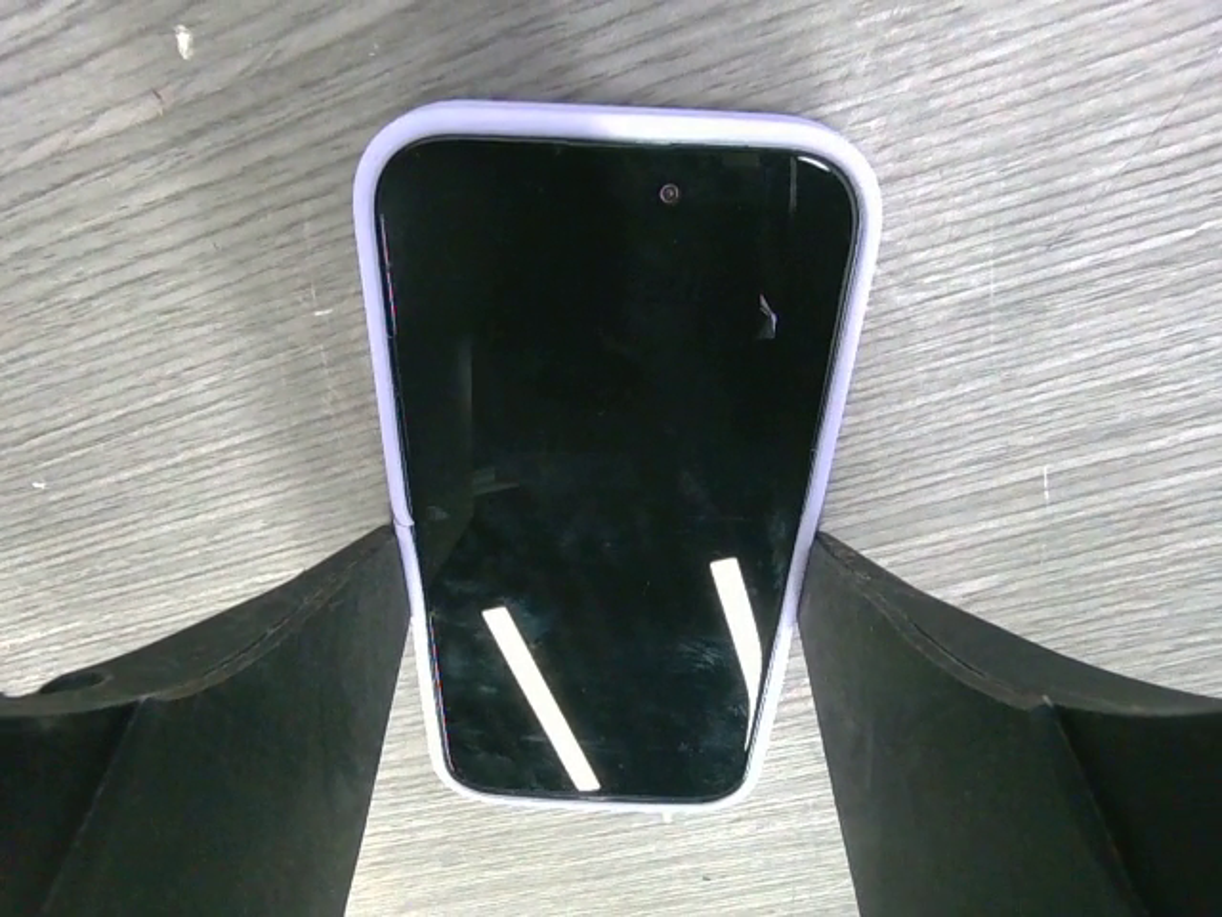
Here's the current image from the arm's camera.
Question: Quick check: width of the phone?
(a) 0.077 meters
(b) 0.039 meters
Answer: a

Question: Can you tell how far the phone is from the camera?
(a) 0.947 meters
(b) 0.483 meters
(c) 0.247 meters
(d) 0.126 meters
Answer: d

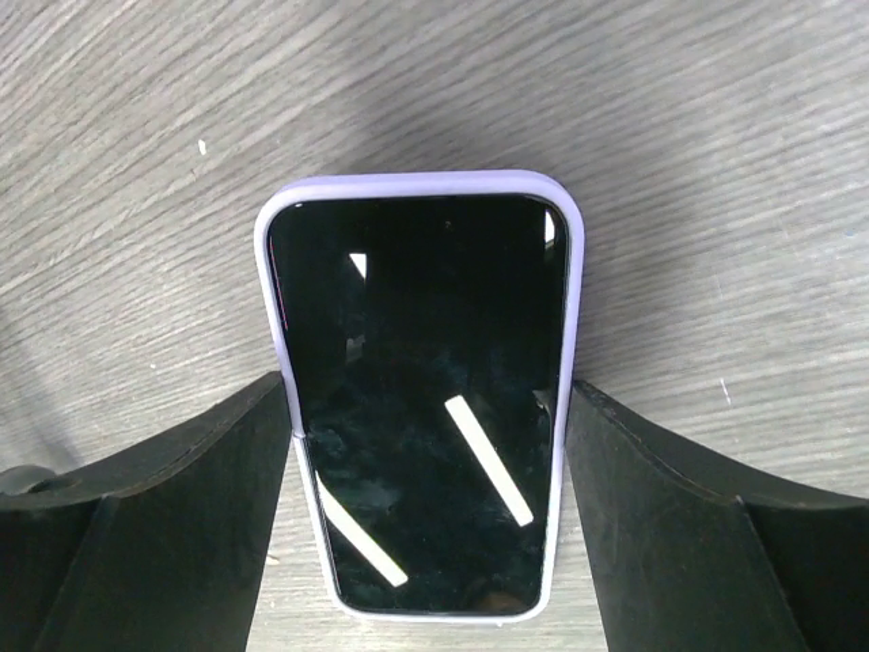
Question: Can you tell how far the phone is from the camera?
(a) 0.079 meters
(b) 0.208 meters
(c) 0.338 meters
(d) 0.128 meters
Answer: d

